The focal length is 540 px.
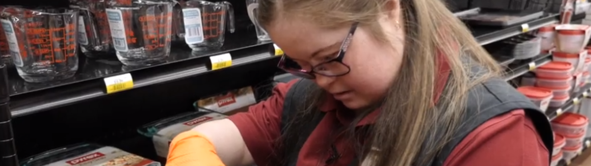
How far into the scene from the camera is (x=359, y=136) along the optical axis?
1.03 metres

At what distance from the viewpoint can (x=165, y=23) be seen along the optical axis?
1.30m

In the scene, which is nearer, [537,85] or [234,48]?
[234,48]

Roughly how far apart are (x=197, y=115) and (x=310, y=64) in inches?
36.5

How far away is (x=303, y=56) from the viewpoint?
91cm

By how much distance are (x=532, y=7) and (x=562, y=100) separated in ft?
1.81

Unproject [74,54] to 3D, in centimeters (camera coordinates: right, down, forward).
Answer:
(-48, -6, 117)

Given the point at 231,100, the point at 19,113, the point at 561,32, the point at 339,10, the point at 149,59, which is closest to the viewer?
the point at 339,10

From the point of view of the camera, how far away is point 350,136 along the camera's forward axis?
3.43 feet

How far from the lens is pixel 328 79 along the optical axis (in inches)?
37.2

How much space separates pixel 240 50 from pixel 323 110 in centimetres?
37

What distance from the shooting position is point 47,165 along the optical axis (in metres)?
1.36

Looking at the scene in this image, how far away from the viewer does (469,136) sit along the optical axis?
2.93 ft

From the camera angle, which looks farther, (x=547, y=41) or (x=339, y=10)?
(x=547, y=41)

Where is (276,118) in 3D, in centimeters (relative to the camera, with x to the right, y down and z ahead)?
(-5, 9, 131)

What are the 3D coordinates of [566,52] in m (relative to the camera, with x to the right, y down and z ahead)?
(1.52, -0.17, 3.03)

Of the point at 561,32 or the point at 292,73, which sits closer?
the point at 292,73

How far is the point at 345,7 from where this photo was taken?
2.81ft

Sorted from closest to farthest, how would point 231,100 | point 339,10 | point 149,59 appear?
1. point 339,10
2. point 149,59
3. point 231,100

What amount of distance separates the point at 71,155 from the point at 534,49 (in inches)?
92.8

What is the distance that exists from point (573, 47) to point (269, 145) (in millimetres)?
2333

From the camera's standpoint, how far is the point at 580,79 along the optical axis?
10.5 ft

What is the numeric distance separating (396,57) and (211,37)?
0.67 meters
